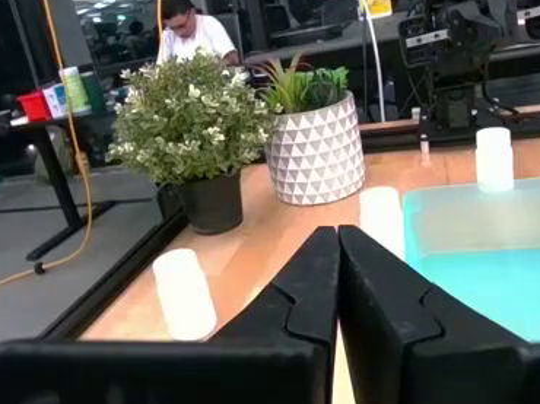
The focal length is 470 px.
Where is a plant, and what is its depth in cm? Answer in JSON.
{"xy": [194, 124], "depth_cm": 51.2}
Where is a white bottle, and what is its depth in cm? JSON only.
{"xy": [492, 137], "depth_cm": 54.2}
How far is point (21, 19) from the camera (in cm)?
392.3
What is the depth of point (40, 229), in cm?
339.1
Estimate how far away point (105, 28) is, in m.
3.871
